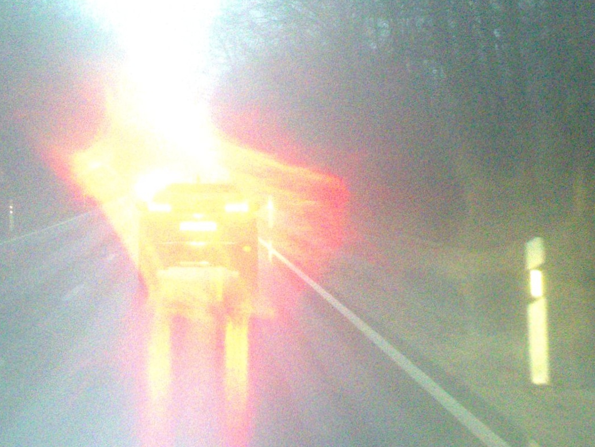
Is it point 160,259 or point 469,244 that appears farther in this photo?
point 160,259

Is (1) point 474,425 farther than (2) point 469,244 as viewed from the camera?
No

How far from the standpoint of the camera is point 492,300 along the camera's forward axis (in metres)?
14.4

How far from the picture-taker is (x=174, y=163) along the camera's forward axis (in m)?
27.6

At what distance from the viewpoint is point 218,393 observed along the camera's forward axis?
2756cm

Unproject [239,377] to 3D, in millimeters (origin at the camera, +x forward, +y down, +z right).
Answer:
(27555, 2132, -812)

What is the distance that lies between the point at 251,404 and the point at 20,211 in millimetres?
36736

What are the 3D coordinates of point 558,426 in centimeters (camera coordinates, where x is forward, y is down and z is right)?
(1273, 129, 167)

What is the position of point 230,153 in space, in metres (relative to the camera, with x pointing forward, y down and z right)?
(27.70, -0.98, -0.95)

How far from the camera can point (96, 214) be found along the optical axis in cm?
2744

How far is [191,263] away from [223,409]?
207 cm

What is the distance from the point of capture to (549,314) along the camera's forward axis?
47.4 feet

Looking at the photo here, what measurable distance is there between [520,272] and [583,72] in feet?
83.4

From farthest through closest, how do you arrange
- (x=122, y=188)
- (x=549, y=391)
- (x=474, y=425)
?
(x=122, y=188) > (x=549, y=391) > (x=474, y=425)

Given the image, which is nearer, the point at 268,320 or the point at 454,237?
the point at 454,237

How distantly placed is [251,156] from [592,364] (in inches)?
535

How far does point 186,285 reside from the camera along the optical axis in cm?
2767

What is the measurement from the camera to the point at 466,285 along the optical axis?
1439 centimetres

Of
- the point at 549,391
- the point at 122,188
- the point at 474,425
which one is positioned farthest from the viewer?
the point at 122,188

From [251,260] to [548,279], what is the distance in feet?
44.0

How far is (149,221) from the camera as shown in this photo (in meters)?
27.6

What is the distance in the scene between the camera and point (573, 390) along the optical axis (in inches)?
599

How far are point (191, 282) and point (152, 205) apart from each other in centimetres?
121
